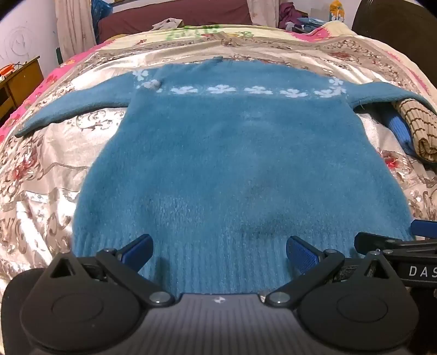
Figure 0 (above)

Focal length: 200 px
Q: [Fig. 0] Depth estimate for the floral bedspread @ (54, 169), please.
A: 215 millimetres or so.
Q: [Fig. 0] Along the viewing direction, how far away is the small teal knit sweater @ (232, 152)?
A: Around 238 millimetres.
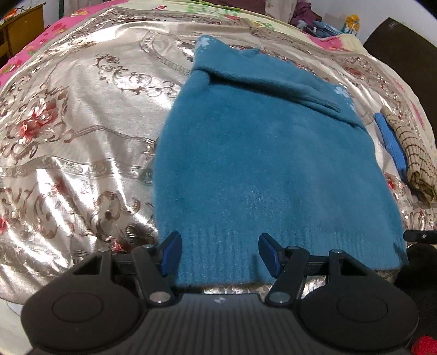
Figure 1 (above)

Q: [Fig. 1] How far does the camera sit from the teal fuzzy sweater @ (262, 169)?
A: Looks like 233 millimetres.
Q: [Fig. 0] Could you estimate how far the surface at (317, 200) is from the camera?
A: I'd estimate 194 millimetres.
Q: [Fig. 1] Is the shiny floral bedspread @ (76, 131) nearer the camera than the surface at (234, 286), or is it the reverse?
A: The surface at (234, 286), I think.
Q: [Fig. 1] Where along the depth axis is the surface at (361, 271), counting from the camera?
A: The depth is 68 millimetres.
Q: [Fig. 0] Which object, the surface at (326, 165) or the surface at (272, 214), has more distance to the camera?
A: The surface at (326, 165) is the farther one.
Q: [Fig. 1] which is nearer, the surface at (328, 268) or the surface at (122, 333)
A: It looks like the surface at (122, 333) is nearer.
